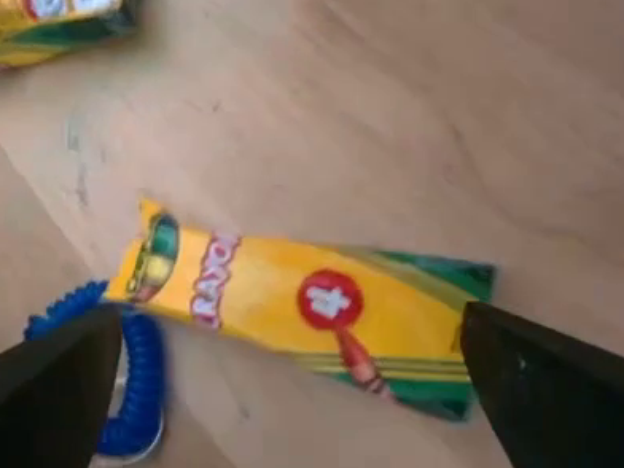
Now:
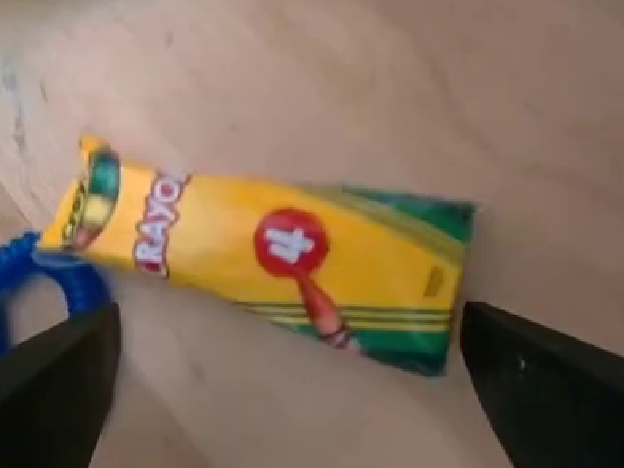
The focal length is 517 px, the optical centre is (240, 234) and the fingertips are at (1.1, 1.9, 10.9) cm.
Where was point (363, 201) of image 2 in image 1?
[394, 264]
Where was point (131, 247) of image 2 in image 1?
[188, 302]
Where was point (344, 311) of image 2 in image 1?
[379, 361]
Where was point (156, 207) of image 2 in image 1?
[211, 267]
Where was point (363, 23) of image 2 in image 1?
[392, 94]
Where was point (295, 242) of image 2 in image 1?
[333, 300]
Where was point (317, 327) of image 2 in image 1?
[354, 375]
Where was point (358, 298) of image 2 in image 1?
[391, 350]
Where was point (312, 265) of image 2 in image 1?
[348, 320]
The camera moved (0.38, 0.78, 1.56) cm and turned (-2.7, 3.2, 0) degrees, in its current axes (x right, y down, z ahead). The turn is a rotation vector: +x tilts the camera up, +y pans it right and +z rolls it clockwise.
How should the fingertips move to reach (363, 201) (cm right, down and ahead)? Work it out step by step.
Match in image 1: (394, 264)
Lens distortion: small
Without the rotation = (394, 264) rotated by (2.7, -3.2, 0) degrees = (363, 239)
Shift in y = 239 − 201 = 38 px
Pixels from centre = 239 − 234 = 5 px
Depth = (focal length × move down − pixels from centre × move ahead) / shift = (517 × 0.78 − 5 × 1.56) / 38 = (403.26 − 7.8) / 38 = 395.46 / 38 = 10.4 cm
Right of the camera = (x − centre x) × depth / focal length = (363 − 240) × 10.4 / 517 = 2.5 cm
Down from the camera = (y − centre y) × depth / focal length = (201 − 234) × 10.4 / 517 = -0.7 cm
Offset = (right, down, depth) − fingertips = (2.5, -0.7, 10.4) − (1.1, 1.9, 10.9) = (1.4, -2.6, -0.5) cm
Between the fingers? no
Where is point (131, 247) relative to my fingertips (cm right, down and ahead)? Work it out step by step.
Match in image 1: (188, 302)
Lens distortion: small
Without the rotation = (188, 302) rotated by (2.7, -3.2, 0) degrees = (159, 278)
Shift in y = 278 − 247 = 31 px
Pixels from centre = 278 − 234 = 44 px
Depth = (focal length × move down − pixels from centre × move ahead) / shift = (517 × 0.78 − 44 × 1.56) / 31 = (403.26 − 68.64) / 31 = 334.62 / 31 = 10.8 cm
Right of the camera = (x − centre x) × depth / focal length = (131 − 240) × 10.8 / 517 = -2.3 cm
Down from the camera = (y − centre y) × depth / focal length = (247 − 234) × 10.8 / 517 = 0.3 cm
Offset = (right, down, depth) − fingertips = (-2.3, 0.3, 10.8) − (1.1, 1.9, 10.9) = (-3.4, -1.6, -0.1) cm
Between the fingers? maybe
